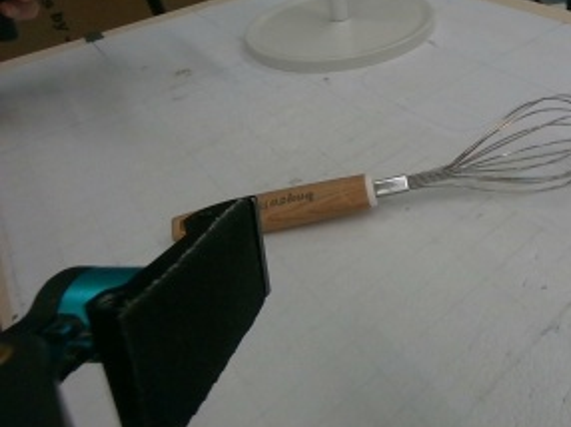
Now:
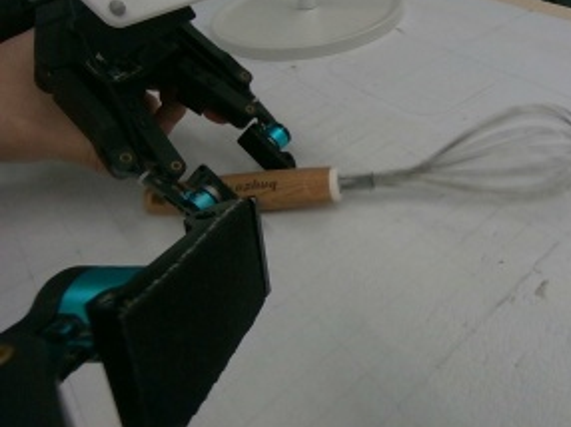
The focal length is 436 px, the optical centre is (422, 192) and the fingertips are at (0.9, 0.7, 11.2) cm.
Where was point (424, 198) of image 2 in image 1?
[462, 217]
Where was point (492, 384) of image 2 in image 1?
[539, 419]
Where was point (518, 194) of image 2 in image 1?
[559, 216]
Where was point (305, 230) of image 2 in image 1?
[342, 247]
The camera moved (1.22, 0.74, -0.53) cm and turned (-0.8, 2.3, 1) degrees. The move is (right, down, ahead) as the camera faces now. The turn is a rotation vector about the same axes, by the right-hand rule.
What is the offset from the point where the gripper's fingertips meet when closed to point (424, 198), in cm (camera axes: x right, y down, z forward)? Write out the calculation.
In image 1: (462, 217)
Lens distortion: small
Corrected for the turn = (462, 217) rotated by (0.8, -2.3, -1) degrees = (445, 210)
Shift in x = 445 - 424 = 21 px
Pixels from centre = 445 - 422 = 23 px
Depth = (focal length · move right - pixels from centre · move ahead) / shift = (436 · 1.22 - 23 · (-0.53)) / 21 = (531.92 - (-12.19)) / 21 = 544.11 / 21 = 25.9 cm
Right of the camera = (x - centre x) · depth / focal length = (424 - 422) · 25.9 / 436 = 0.1 cm
Down from the camera = (y - centre y) · depth / focal length = (198 - 192) · 25.9 / 436 = 0.4 cm
From the fingertips = (right, down, depth) - fingertips = (0.1, 0.4, 25.9) - (0.9, 0.7, 11.2) = (-0.8, -0.3, 14.7) cm
Between the fingers? no
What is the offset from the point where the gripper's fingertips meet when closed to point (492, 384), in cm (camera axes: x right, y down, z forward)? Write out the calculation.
In image 1: (539, 419)
Lens distortion: small
Corrected for the turn = (539, 419) rotated by (0.8, -2.3, -1) degrees = (523, 407)
Shift in x = 523 - 492 = 31 px
Pixels from centre = 523 - 422 = 101 px
Depth = (focal length · move right - pixels from centre · move ahead) / shift = (436 · 1.22 - 101 · (-0.53)) / 31 = (531.92 - (-53.53)) / 31 = 585.45 / 31 = 18.9 cm
Right of the camera = (x - centre x) · depth / focal length = (492 - 422) · 18.9 / 436 = 3.0 cm
Down from the camera = (y - centre y) · depth / focal length = (384 - 192) · 18.9 / 436 = 8.3 cm
From the fingertips = (right, down, depth) - fingertips = (3.0, 8.3, 18.9) - (0.9, 0.7, 11.2) = (2.1, 7.6, 7.7) cm
Between the fingers? no
